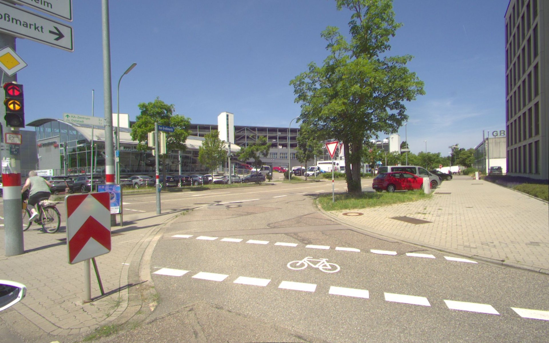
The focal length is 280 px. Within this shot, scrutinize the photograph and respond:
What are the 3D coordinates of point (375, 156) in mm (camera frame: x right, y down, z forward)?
(24003, -4584, 67278)

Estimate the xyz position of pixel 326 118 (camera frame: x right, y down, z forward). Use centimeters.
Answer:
(347, -376, 1885)

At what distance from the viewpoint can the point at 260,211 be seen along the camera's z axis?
39.1 ft

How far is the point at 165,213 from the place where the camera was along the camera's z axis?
37.3 ft

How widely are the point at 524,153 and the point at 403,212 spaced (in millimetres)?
32234

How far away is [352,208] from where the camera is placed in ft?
39.5

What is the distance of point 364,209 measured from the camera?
11741mm

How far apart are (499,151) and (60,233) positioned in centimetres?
7145

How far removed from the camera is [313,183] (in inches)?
1533

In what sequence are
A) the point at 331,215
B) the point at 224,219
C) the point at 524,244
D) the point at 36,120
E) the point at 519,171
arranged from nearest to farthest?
the point at 524,244, the point at 224,219, the point at 331,215, the point at 519,171, the point at 36,120

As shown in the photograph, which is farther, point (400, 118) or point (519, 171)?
point (519, 171)

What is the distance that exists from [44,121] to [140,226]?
189 feet

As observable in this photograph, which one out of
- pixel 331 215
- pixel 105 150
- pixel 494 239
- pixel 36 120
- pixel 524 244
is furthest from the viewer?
pixel 36 120

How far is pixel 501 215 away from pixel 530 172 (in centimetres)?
2856

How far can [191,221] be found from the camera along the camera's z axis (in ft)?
30.6

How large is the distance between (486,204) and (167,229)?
1245cm

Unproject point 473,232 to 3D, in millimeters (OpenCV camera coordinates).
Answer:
(5044, 1365, 7132)

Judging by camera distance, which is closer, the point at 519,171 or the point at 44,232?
the point at 44,232

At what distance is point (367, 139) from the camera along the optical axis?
14883mm

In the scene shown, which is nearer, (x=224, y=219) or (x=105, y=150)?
(x=224, y=219)

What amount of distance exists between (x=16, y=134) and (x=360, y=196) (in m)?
73.7

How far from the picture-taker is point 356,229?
825 cm

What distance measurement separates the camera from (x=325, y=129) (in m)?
15.0
